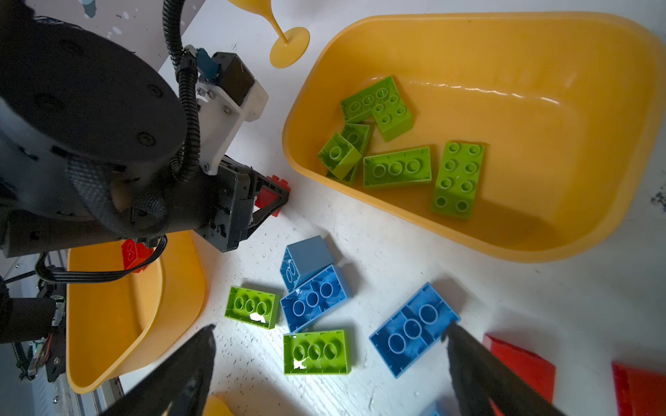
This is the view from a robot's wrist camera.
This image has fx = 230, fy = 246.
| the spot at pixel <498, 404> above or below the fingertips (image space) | below |
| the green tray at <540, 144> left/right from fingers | 17.6 cm to the right |
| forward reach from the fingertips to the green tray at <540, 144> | 13.1 cm |
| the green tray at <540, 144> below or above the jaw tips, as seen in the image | above |
